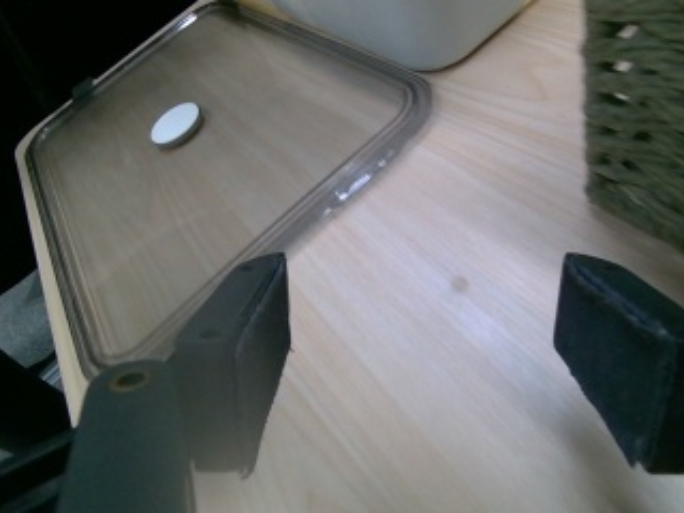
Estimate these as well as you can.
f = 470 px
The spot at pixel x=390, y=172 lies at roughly 20 centimeters from the camera.
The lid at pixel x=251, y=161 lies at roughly 25 centimeters from the camera.
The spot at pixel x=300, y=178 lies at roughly 23 centimeters from the camera.
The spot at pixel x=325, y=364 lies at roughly 16 centimeters from the camera.
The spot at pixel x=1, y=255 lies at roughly 128 centimeters from the camera.
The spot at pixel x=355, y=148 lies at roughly 22 centimeters from the camera.
